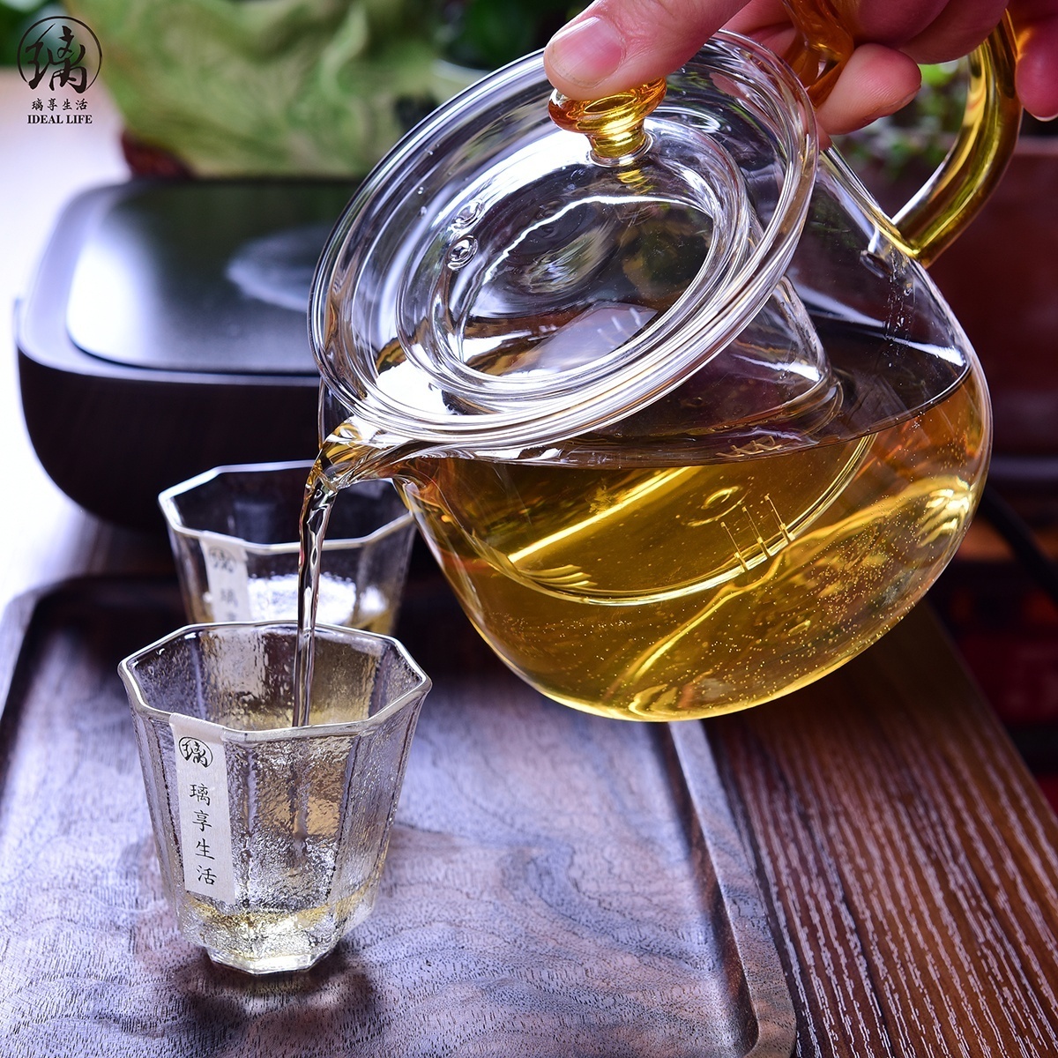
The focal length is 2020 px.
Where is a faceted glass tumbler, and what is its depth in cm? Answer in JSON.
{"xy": [271, 784], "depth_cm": 36.0}
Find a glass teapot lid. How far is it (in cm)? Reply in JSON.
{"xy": [577, 257], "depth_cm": 35.0}
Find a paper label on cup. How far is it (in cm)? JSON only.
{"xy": [203, 808], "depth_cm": 36.2}
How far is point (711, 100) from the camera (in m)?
0.360
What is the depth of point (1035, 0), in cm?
41.5
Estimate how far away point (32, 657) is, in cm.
47.4
